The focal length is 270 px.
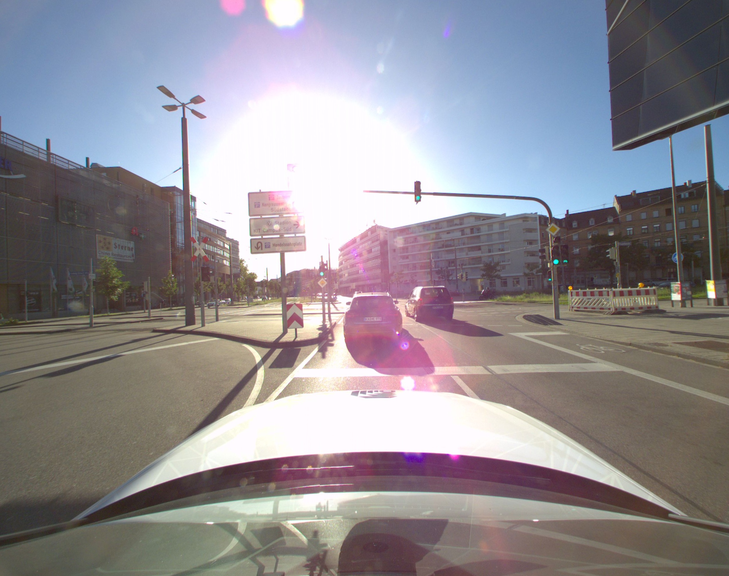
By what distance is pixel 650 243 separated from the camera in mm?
64090

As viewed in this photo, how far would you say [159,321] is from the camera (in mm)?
21761

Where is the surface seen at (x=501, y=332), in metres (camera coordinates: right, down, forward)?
(4.27, 1.48, 8.84)

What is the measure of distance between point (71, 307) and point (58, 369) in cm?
5165

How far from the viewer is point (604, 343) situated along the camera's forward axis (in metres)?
6.83

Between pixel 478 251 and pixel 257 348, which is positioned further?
pixel 478 251

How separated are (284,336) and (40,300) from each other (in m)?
51.6

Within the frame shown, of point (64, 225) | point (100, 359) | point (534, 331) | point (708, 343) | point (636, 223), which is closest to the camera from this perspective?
point (708, 343)

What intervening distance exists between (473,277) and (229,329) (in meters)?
72.5

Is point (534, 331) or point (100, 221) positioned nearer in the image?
point (534, 331)

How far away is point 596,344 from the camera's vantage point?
6.85 m

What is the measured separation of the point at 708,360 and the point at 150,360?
12.1 m

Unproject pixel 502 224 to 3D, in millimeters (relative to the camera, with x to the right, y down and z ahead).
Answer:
(34215, -15663, 70148)

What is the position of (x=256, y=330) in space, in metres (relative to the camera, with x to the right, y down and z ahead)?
(-4.53, 1.72, 10.94)

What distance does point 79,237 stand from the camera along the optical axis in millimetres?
43018

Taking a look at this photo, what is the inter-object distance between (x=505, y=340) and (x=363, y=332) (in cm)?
403

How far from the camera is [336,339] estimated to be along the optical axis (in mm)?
8497

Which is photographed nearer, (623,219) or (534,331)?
(534,331)

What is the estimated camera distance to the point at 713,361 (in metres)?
5.06

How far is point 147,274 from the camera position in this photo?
5523 cm

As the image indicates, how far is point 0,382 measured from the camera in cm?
562

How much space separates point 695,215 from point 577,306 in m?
78.2

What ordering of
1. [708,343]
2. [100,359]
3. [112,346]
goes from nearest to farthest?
[708,343]
[100,359]
[112,346]
